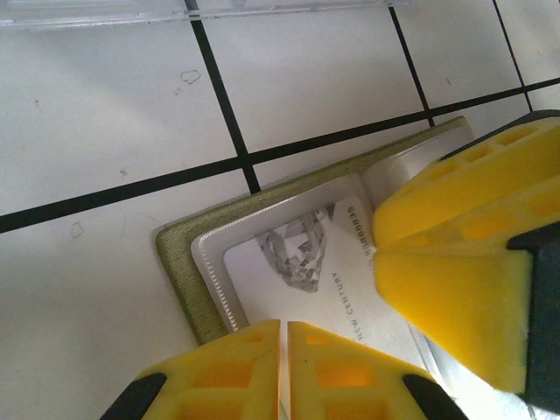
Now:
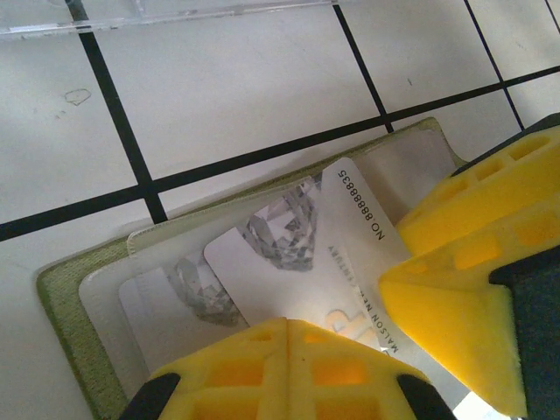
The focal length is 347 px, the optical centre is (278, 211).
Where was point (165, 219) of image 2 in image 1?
[258, 189]
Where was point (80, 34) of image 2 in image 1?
[191, 21]
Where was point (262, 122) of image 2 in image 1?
[331, 109]
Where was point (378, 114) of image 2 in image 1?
[422, 109]
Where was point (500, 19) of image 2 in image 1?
[525, 27]
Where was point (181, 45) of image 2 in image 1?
[269, 36]
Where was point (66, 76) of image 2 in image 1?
[182, 58]
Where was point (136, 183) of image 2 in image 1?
[235, 155]
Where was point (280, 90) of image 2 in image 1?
[345, 82]
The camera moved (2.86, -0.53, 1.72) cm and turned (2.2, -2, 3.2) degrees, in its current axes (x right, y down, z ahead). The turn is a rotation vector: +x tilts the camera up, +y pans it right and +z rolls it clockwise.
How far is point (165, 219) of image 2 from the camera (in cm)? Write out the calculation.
Same point in image 1: (258, 189)
Lens distortion: small
With the camera's turn undone = (258, 189) rotated by (-2.2, 2, -3.2) degrees = (269, 203)
Disparity in x = 269 − 165 = 104 px
Pixels from centre = 269 − 278 = -9 px
Depth = (focal length × move right − pixels from centre × move ahead) / disparity = (347 × 2.86 − (-9) × 1.72) / 104 = (992.42 − (-15.48)) / 104 = 1007.9 / 104 = 9.7 cm
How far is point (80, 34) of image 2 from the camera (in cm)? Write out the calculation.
Same point in image 1: (191, 21)
Lens distortion: small
With the camera's turn undone = (191, 21) rotated by (-2.2, 2, -3.2) degrees = (196, 44)
Disparity in x = 196 − 80 = 116 px
Pixels from centre = 196 − 278 = -82 px
Depth = (focal length × move right − pixels from centre × move ahead) / disparity = (347 × 2.86 − (-82) × 1.72) / 116 = (992.42 − (-141.04)) / 116 = 1133.46 / 116 = 9.8 cm
